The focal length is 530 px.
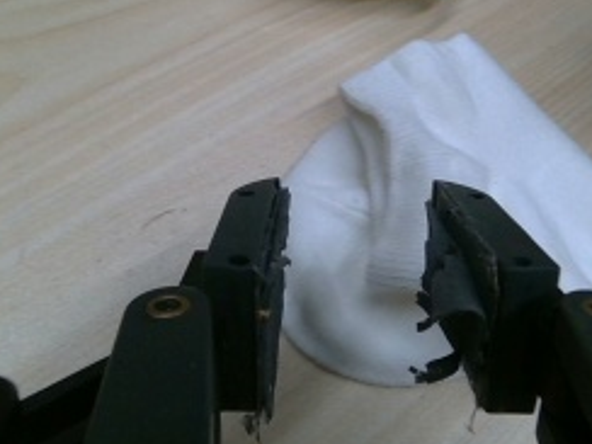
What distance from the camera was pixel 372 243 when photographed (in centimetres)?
12.0

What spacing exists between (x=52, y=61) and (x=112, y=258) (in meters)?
0.07

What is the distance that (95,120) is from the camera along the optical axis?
14.7cm

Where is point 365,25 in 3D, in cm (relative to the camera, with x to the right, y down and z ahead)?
(2.4, -6.9, 18.1)

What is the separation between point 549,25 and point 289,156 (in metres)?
0.12

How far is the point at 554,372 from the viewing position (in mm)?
68

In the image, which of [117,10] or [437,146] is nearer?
[437,146]

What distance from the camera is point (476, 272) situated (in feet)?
0.25

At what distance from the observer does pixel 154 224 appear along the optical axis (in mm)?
135

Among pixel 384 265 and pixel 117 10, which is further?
pixel 117 10

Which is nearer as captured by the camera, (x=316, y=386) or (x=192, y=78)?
(x=316, y=386)

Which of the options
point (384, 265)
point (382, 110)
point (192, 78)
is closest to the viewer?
point (384, 265)

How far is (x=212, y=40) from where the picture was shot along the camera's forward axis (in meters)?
0.17

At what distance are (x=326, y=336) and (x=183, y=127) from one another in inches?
2.86

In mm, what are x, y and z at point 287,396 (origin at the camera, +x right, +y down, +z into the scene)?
(-2, 39, 121)

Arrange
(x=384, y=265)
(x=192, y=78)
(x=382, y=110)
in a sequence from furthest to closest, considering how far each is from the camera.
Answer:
(x=192, y=78), (x=382, y=110), (x=384, y=265)

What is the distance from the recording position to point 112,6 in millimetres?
168

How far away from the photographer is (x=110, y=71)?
0.15 m

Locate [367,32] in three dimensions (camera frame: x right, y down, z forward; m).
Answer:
(0.025, -0.066, 0.179)

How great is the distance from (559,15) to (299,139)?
0.13 m

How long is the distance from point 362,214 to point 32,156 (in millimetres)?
87

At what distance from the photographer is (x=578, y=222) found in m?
0.13

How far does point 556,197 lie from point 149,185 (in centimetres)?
10.8
